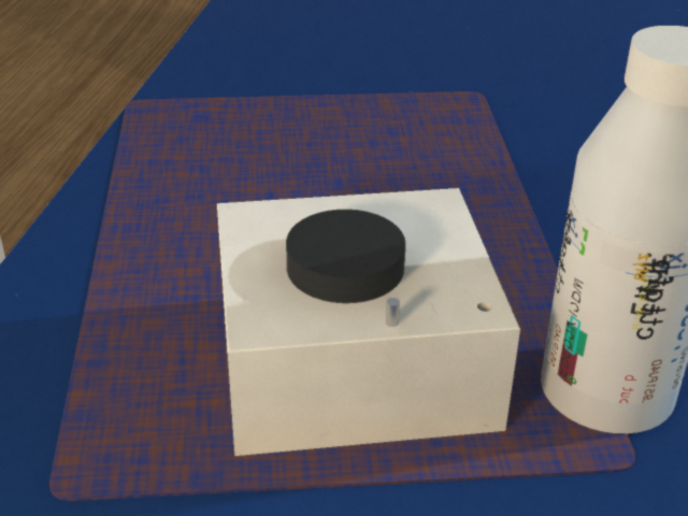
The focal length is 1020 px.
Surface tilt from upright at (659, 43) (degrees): 90
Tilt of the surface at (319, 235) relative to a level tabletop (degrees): 0
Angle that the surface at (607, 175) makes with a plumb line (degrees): 24
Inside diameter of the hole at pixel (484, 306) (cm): 0.5
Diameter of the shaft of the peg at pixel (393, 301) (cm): 0.4
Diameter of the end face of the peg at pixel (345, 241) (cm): 4.3
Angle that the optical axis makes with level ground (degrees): 36
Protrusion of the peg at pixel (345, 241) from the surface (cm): 1.1
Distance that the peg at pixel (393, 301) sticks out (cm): 0.9
